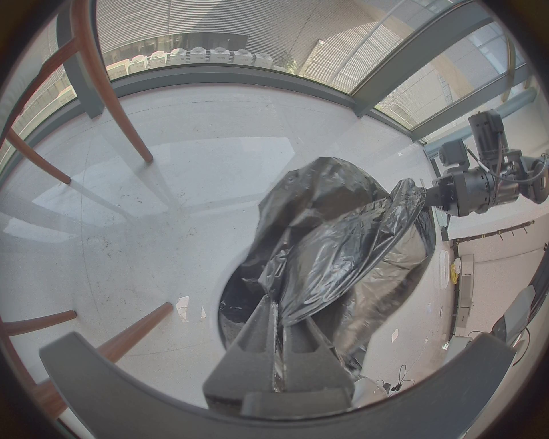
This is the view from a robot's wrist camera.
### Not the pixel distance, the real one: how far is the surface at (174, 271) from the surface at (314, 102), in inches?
35.6 inches.

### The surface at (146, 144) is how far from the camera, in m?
0.317 meters.

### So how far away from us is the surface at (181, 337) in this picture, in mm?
281 millimeters.

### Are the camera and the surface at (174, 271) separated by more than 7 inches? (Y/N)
Y.

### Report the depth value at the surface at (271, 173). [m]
0.451 meters.

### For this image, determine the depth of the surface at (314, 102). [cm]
61.3 centimeters.

